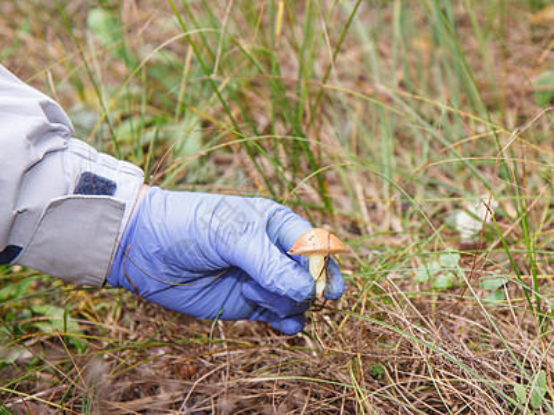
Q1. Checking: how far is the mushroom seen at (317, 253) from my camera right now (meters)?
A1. The mushroom seen at (317, 253) sits about 0.462m away.

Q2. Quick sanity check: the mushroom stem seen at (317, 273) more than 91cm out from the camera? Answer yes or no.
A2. No.

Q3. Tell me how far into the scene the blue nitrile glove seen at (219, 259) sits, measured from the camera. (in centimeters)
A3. Somewhere near 50.3cm.

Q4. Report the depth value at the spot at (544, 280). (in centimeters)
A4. Maybe 56.0cm.

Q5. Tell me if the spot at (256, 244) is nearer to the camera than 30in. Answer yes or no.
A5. Yes.

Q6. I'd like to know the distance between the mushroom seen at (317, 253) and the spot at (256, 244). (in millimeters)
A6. approx 47mm

